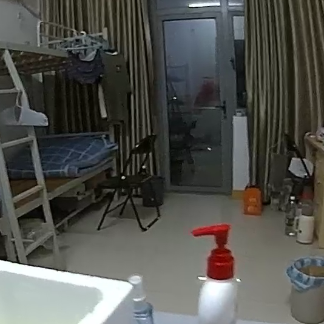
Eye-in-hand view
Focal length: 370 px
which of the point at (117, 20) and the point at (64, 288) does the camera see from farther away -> the point at (117, 20)
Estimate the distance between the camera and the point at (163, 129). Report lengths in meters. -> 3.94 m
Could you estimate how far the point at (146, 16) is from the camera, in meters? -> 3.69 m
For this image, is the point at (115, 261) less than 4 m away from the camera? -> yes
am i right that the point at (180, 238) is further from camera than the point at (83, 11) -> no
